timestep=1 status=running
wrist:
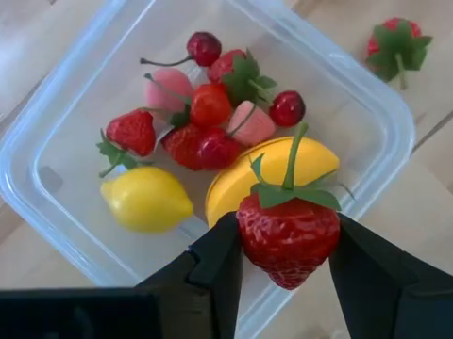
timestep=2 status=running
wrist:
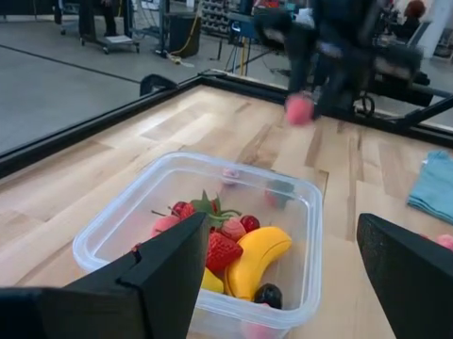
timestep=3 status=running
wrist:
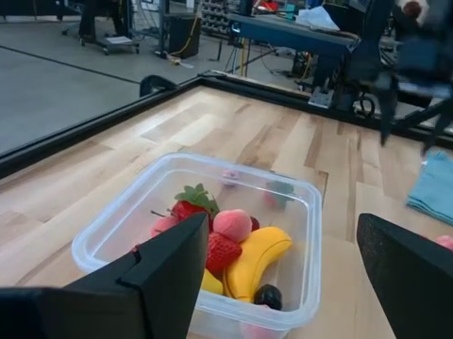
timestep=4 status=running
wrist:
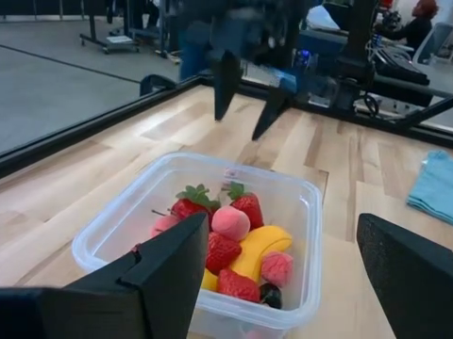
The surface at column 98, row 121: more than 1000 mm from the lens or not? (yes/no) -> No
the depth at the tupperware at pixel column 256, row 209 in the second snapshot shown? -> Approx. 372 mm
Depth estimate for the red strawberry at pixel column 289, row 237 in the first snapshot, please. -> Approx. 84 mm
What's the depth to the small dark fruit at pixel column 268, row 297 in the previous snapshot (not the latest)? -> Approx. 263 mm
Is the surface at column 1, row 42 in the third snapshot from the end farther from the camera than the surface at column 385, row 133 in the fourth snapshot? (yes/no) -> Yes
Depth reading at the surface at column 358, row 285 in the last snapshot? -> Approx. 296 mm
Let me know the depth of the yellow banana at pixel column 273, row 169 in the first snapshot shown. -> Approx. 182 mm
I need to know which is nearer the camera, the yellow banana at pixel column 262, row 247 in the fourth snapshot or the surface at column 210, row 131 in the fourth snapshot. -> The yellow banana at pixel column 262, row 247 in the fourth snapshot
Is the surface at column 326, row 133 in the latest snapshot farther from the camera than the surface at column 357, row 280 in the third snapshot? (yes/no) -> Yes
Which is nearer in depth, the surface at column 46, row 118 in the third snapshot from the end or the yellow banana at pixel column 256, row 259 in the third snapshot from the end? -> The yellow banana at pixel column 256, row 259 in the third snapshot from the end
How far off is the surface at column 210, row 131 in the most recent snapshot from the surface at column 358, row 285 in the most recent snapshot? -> Approx. 414 mm
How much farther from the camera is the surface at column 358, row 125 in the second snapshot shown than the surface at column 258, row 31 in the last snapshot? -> 436 mm
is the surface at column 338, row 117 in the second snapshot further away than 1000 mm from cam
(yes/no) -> No
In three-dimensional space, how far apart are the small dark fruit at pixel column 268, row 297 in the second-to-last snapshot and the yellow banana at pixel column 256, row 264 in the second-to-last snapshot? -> Approx. 33 mm
